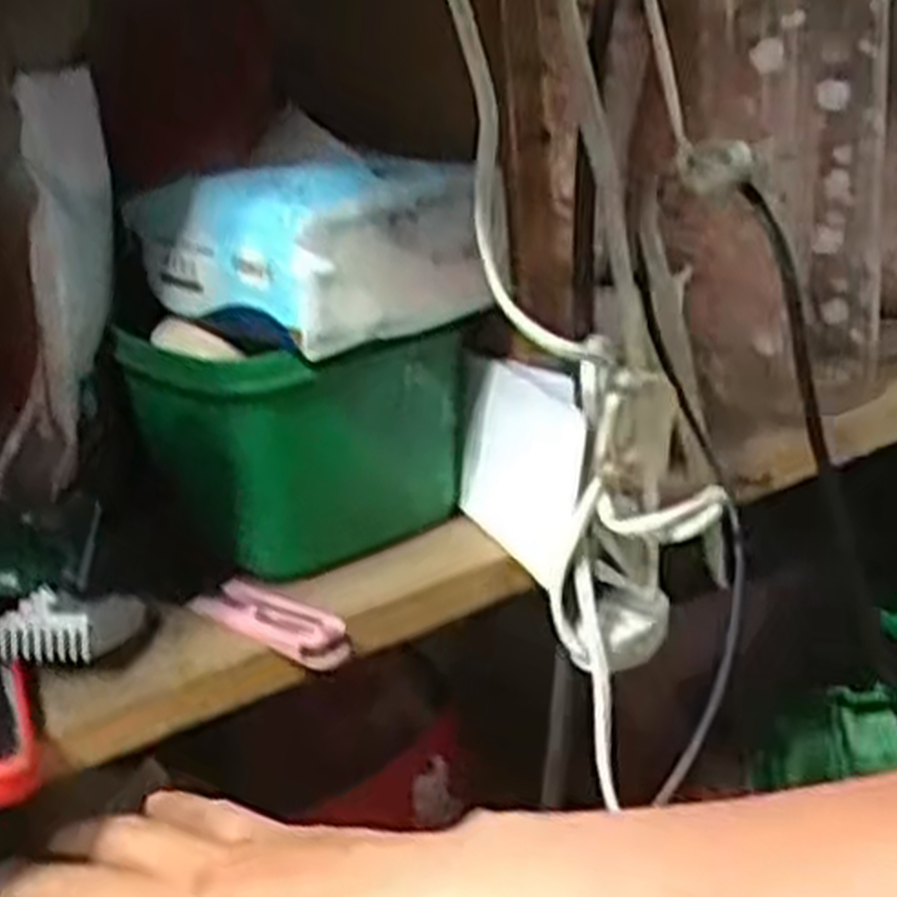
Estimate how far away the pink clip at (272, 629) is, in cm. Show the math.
Opposite edges: (198, 595), (340, 666)
Real size ≈ 5.3 cm
Size in pixels = √((340 − 198)² + (666 − 595)²) = 159 px
Focal length ≈ 1260 px
Depth = focal length × real size ÷ size in pixels = 1260 × 5.3 ÷ 159 = 42.0 cm
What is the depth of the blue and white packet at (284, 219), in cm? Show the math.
Opposite edges: (124, 224), (474, 224)
Real size ≈ 12.9 cm
Size in pixels = 474 − 124 = 350 px
Depth = focal length × real size ÷ size in pixels = 1260 × 12.9 ÷ 350 = 46.4 cm
